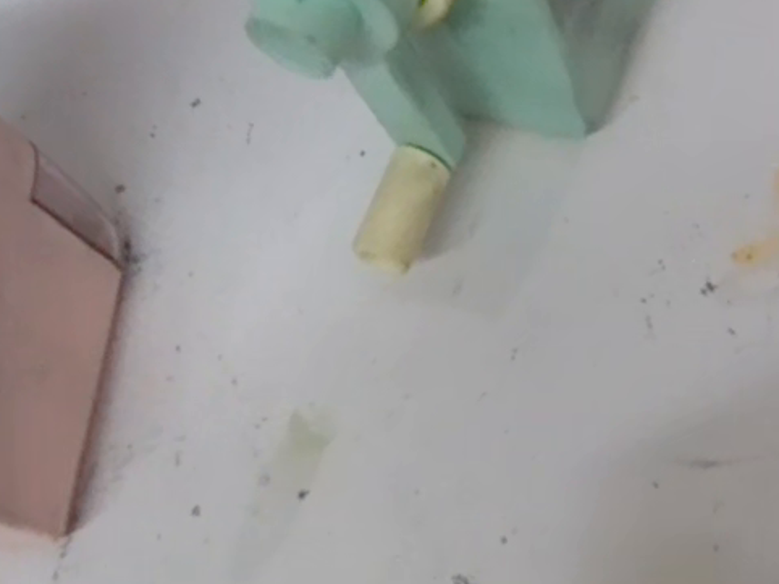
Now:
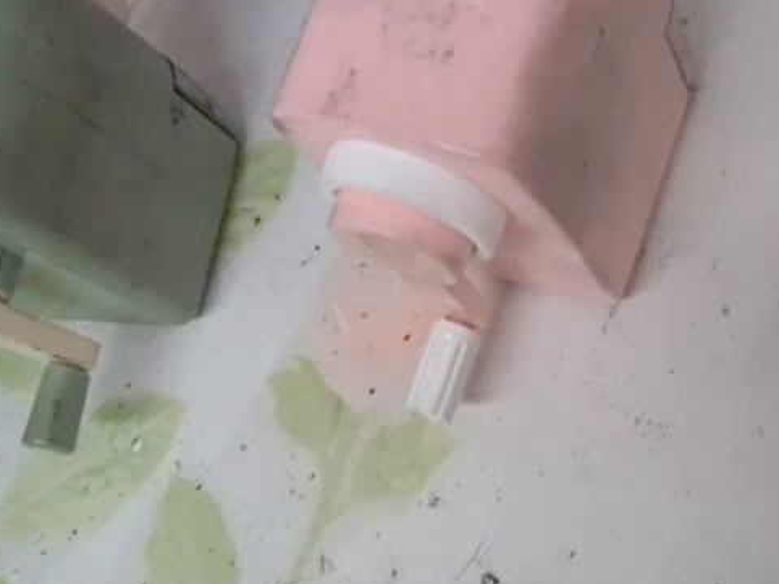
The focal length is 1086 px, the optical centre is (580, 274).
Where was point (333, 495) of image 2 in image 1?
out of view
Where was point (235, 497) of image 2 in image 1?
out of view
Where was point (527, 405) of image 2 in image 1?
out of view
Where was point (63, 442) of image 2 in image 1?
out of view
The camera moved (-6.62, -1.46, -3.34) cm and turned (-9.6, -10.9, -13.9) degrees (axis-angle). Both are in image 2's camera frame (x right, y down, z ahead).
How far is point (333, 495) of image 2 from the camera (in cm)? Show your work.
Match in image 1: out of view, so can't triangulate
Estimated depth ~ 25.4 cm
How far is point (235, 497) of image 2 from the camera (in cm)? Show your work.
Match in image 1: out of view, so can't triangulate
Estimated depth ~ 26.2 cm
